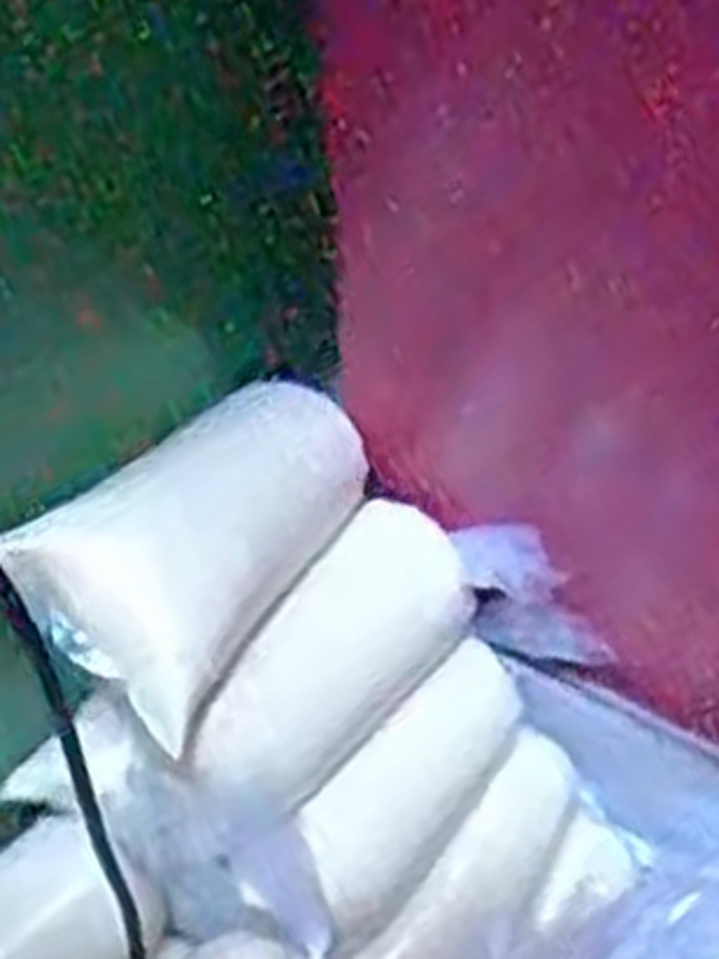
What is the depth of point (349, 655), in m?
0.578
